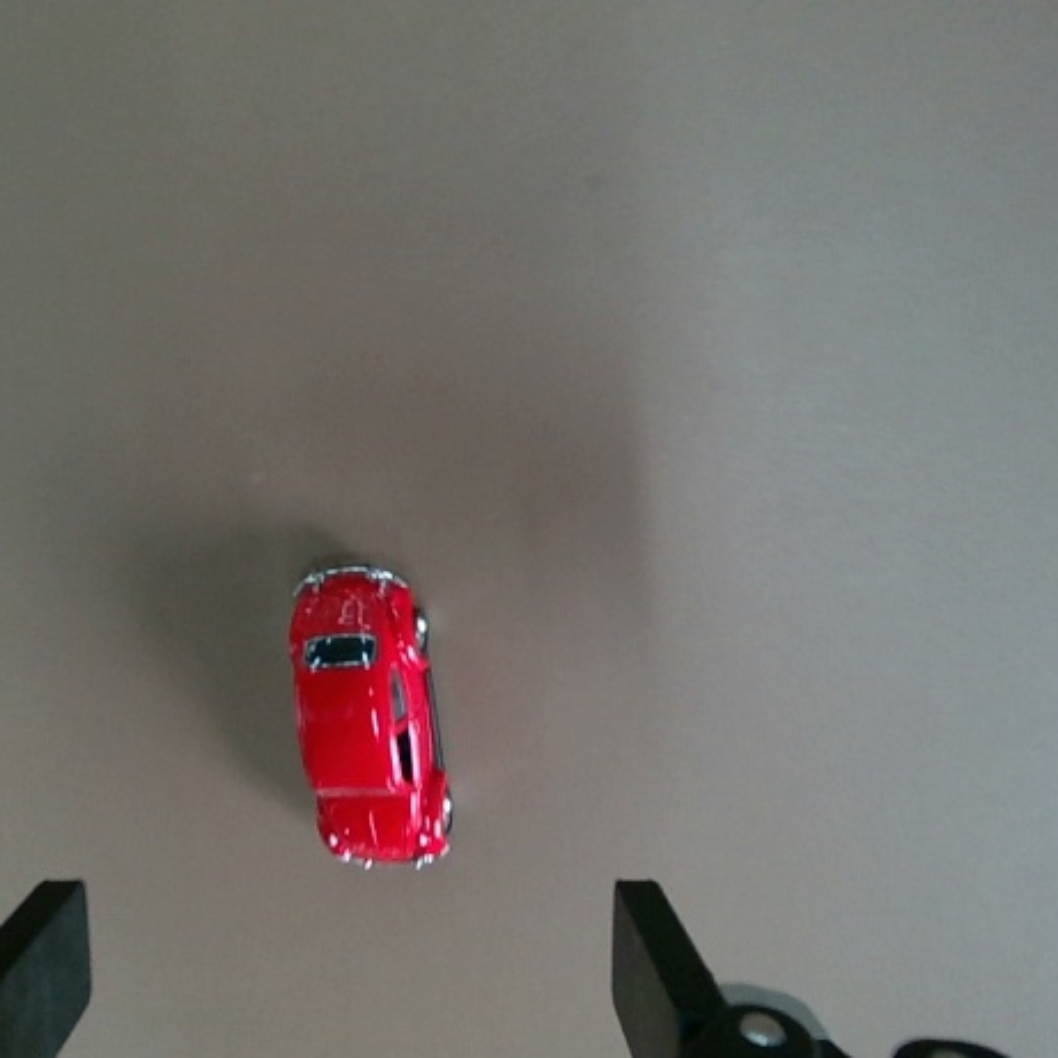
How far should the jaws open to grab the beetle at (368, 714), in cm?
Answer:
5
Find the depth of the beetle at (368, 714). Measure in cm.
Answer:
28
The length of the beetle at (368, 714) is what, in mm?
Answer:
101
